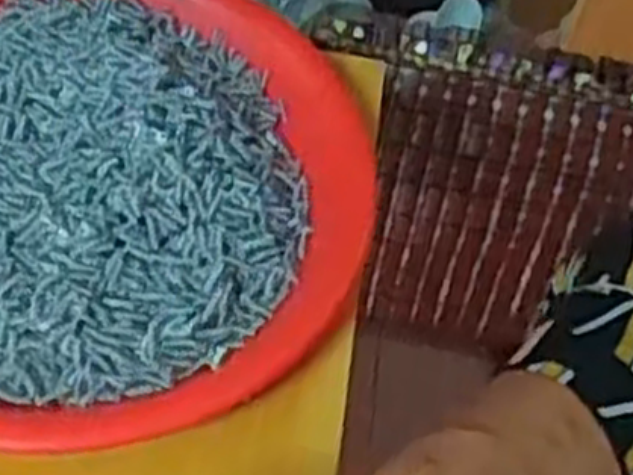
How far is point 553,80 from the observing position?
0.834 metres

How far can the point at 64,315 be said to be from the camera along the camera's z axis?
0.370m

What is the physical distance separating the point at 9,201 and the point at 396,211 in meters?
0.541

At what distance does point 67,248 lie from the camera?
380mm

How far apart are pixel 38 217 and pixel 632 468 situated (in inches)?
8.30

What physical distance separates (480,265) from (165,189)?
0.572 meters

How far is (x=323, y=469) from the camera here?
38.5 centimetres

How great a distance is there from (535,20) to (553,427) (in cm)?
98.8

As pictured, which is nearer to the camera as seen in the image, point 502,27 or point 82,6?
point 82,6

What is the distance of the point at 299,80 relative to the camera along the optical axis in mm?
454

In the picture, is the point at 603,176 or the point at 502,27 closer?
the point at 603,176

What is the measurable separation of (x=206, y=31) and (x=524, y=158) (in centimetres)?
45.4

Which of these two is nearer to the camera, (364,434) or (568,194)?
(568,194)

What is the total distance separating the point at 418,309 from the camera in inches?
38.17

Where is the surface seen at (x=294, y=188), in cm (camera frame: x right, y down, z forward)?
(-0.9, -1.9, 43.0)

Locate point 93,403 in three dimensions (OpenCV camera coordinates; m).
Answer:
(-0.073, 0.054, 0.360)

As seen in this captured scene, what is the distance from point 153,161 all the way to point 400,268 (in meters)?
0.551

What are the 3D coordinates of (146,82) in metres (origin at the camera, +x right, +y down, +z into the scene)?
(-0.065, -0.059, 0.416)

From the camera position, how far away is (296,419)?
1.281ft

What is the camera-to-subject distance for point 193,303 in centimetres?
38.2

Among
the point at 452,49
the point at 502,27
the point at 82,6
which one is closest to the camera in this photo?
the point at 82,6

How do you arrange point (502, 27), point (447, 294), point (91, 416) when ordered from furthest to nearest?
1. point (502, 27)
2. point (447, 294)
3. point (91, 416)

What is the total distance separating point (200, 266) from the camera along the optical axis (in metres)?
0.390
